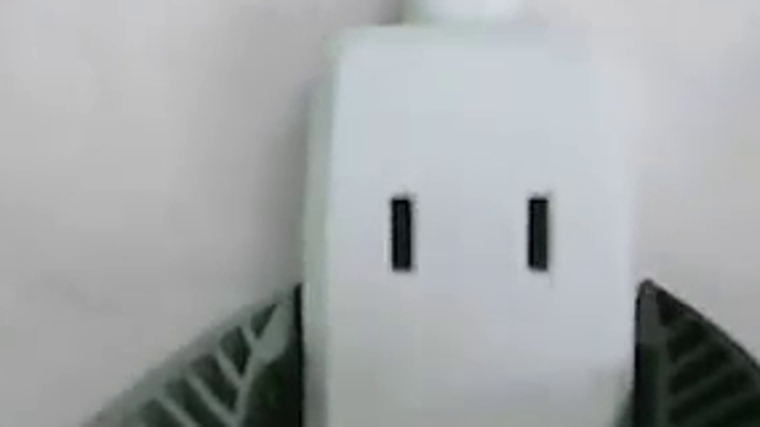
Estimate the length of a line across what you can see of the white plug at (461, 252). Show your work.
True size ~ 2.9 cm
Opposite edges: (305, 252), (630, 252)
Size in pixels = 630 - 305 = 325 px
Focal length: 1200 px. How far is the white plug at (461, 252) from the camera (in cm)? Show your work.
Depth = focal length * true size / size in pixels = 1200 * 2.9 / 325 = 10.7 cm
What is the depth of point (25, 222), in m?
0.126
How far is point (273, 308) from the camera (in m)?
0.119
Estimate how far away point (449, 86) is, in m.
0.105
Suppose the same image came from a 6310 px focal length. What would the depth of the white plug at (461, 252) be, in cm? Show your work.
Depth = focal length * true size / size in pixels = 6310 * 2.9 / 325 = 56.3 cm
